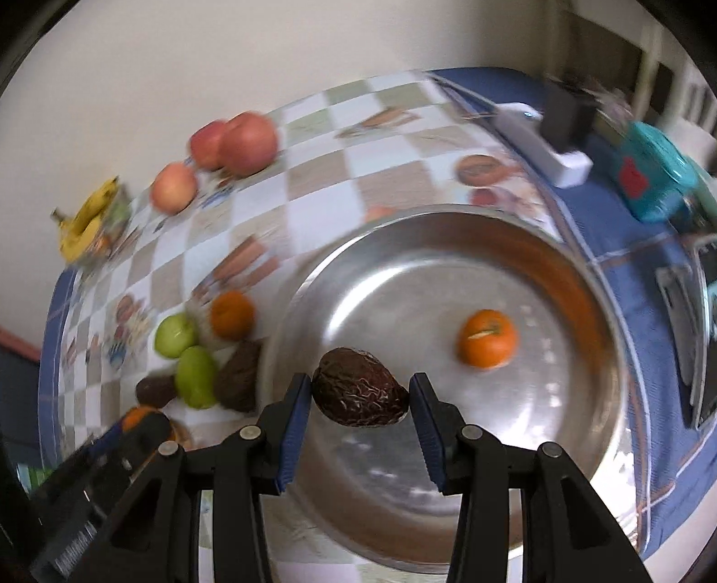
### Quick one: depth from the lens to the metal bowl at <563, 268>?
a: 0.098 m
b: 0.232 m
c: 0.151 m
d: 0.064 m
c

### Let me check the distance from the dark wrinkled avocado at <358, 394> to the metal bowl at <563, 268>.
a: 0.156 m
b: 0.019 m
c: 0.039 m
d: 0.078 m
a

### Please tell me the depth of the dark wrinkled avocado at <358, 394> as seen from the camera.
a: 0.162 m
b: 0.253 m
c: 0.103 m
c

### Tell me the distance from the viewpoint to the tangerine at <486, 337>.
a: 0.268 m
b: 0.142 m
b

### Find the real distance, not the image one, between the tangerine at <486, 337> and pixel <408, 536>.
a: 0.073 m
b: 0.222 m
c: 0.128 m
c

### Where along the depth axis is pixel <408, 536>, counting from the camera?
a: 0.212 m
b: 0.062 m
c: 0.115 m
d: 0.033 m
c

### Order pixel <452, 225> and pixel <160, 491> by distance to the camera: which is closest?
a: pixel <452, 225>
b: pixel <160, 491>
b

